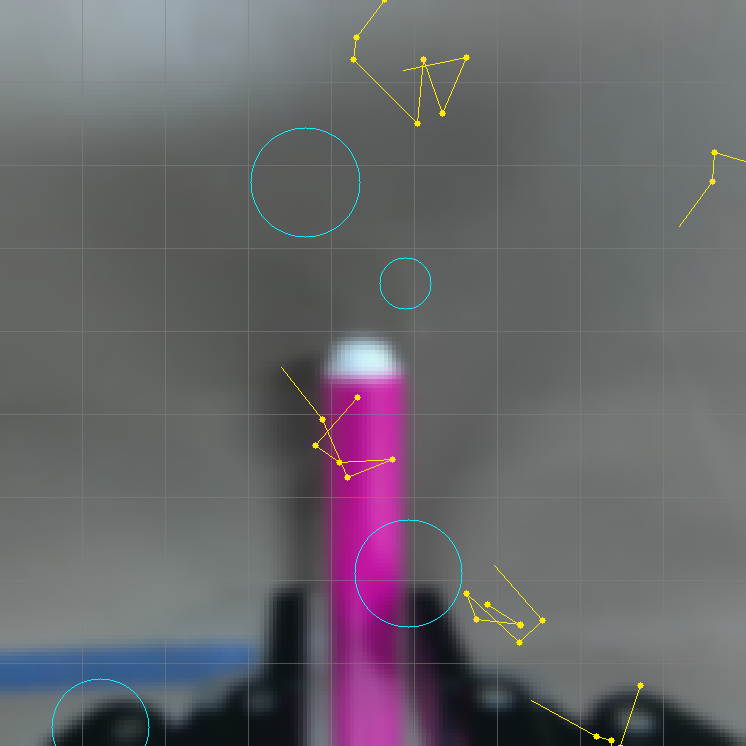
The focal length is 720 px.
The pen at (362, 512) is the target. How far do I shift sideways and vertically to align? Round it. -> 0 cm to the right, 3 cm up
